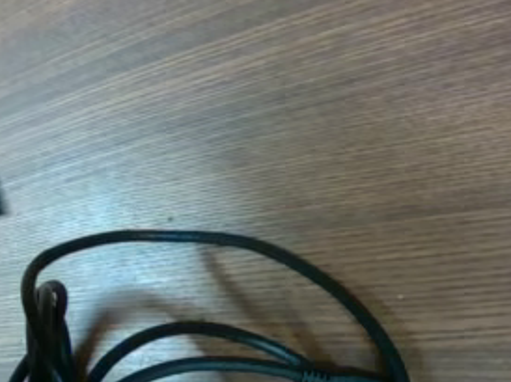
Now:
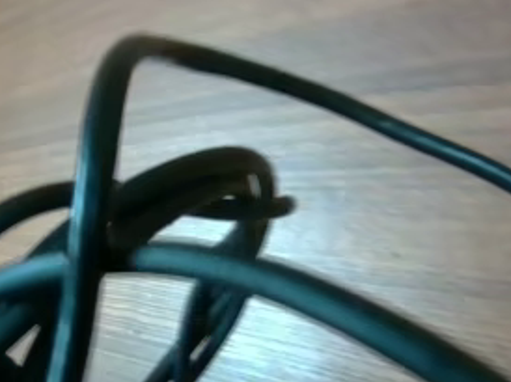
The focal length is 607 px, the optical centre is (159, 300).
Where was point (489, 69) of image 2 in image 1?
[205, 28]
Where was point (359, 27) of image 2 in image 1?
[88, 12]
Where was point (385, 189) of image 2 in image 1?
[147, 159]
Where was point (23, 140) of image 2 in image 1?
out of view
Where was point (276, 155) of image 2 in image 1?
[47, 152]
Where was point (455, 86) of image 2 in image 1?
[182, 50]
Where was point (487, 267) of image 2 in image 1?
[246, 208]
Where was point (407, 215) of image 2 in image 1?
[171, 179]
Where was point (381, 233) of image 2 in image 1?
[154, 202]
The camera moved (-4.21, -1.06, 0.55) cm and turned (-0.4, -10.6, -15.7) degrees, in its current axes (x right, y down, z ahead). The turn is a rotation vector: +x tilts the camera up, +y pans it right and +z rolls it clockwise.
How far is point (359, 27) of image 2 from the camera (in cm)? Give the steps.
Same point in image 1: (88, 12)
Lens distortion: small
Corrected for the turn = (88, 12) rotated by (0.4, 10.6, 15.7) degrees = (281, 11)
Parallax in x = 281 − 359 = -78 px
Pixels from centre = 281 − 159 = 122 px
Depth = (focal length × move right − pixels from centre × move ahead) / parallax = (607 × (-4.21) − 122 × 0.55) / (-78) = (-2555.47 − 67.1) / (-78) = -2622.57 / (-78) = 33.6 cm
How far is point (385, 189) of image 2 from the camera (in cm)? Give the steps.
Same point in image 1: (147, 159)
Lens distortion: small
Corrected for the turn = (147, 159) rotated by (0.4, 10.6, 15.7) degrees = (299, 169)
Parallax in x = 299 − 385 = -86 px
Pixels from centre = 299 − 159 = 140 px
Depth = (focal length × move right − pixels from centre × move ahead) / parallax = (607 × (-4.21) − 140 × 0.55) / (-86) = (-2555.47 − 77) / (-86) = -2632.47 / (-86) = 30.6 cm
